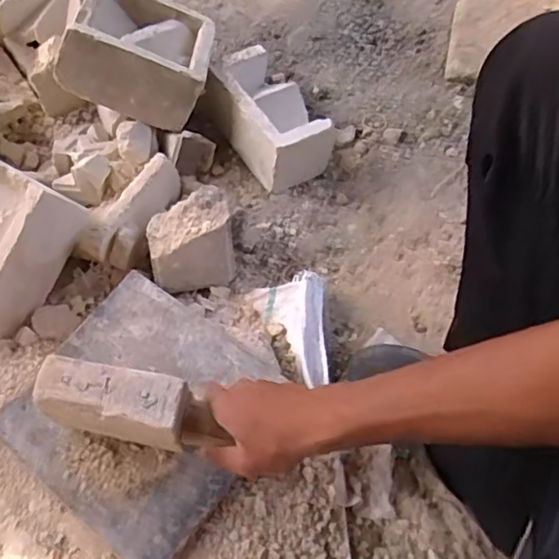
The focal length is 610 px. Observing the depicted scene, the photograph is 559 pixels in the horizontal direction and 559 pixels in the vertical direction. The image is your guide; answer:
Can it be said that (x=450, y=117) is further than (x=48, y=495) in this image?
Yes

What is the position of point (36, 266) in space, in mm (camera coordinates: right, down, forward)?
(-299, -16, 722)

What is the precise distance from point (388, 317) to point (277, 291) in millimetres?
143

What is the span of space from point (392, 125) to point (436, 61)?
0.158 m

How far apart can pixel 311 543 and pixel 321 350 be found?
20.9 centimetres

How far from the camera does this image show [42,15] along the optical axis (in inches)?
38.83

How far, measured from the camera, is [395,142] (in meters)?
0.943

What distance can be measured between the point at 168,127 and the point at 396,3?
0.563 m

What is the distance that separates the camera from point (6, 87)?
96.4 centimetres

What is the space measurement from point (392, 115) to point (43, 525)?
0.746 m

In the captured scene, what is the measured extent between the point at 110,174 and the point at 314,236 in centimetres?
30.1

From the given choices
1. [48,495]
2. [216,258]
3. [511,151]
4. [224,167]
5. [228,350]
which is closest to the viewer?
[511,151]

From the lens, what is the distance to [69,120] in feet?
3.201

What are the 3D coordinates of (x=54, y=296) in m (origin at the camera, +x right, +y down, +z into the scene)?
(-0.303, 0.023, 0.794)

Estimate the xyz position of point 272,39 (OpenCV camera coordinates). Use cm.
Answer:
(-1.4, -41.2, 103.8)

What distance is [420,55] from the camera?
105.0cm

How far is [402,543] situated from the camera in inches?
26.80

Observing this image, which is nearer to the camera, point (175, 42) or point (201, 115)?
point (175, 42)

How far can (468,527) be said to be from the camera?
2.288 ft

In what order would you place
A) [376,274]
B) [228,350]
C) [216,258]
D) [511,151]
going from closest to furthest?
[511,151] → [228,350] → [216,258] → [376,274]

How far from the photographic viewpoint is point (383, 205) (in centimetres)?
90.5

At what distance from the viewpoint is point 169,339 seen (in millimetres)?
695
